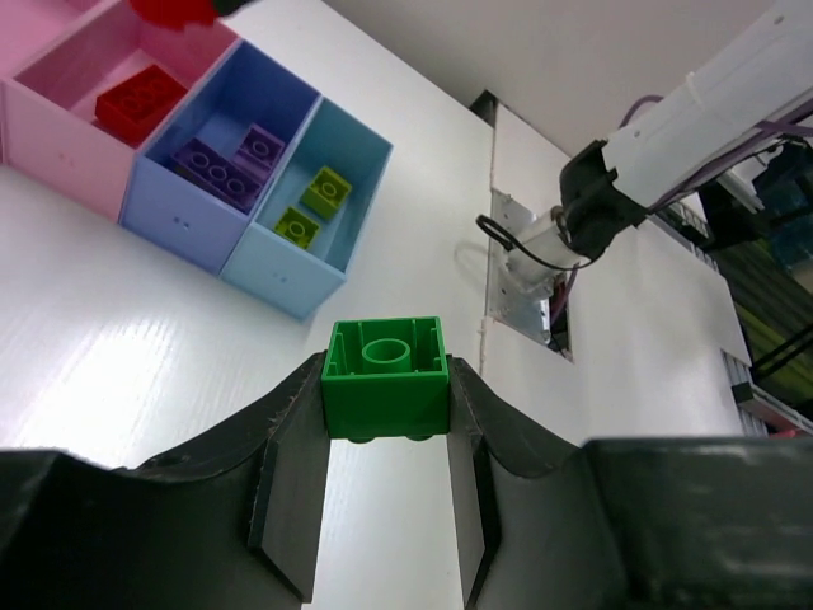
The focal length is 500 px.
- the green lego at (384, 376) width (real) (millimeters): 31
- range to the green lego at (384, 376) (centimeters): 12.3
